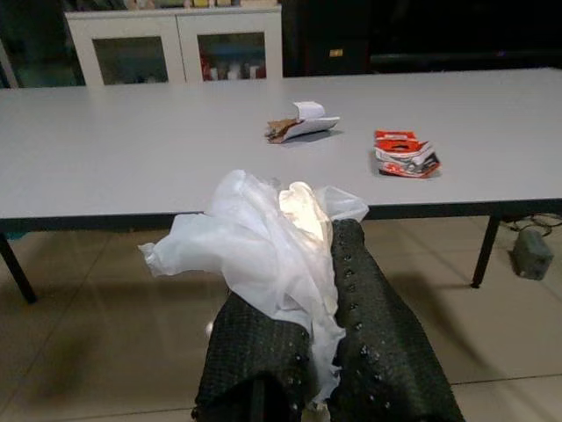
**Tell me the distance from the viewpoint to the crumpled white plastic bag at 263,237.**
approx. 2.7 in

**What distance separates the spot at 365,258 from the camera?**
approx. 2.9 in

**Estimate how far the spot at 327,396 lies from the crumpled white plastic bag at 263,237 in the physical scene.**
approx. 1.2 in

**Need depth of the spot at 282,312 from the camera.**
approx. 2.4 in

